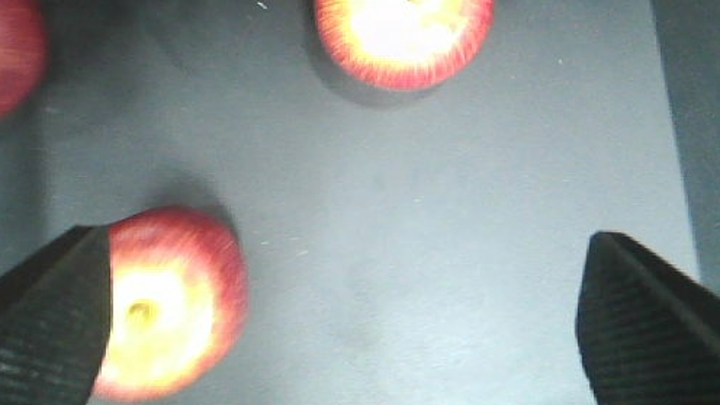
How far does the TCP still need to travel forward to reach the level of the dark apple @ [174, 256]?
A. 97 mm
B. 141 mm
B
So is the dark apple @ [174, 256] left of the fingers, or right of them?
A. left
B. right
A
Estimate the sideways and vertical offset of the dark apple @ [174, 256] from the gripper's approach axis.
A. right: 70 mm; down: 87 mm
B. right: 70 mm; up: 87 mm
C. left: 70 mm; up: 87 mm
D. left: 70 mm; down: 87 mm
D
